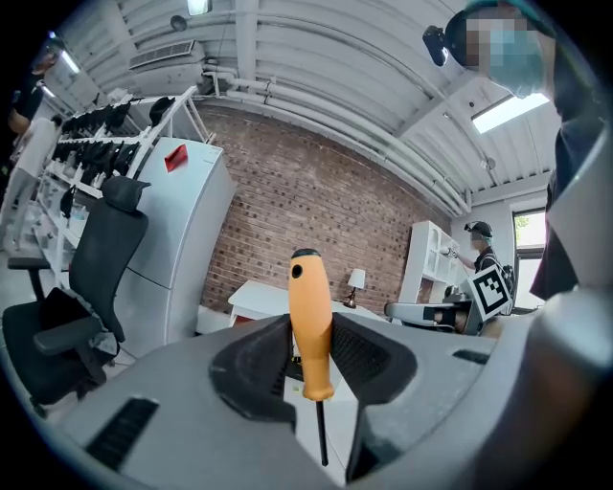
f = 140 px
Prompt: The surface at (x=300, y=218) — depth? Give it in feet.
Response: I'd estimate 4.7 feet.

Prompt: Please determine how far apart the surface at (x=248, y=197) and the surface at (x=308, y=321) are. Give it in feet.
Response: About 4.7 feet, straight-line.

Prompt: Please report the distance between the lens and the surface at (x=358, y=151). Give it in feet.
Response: Around 5.4 feet.

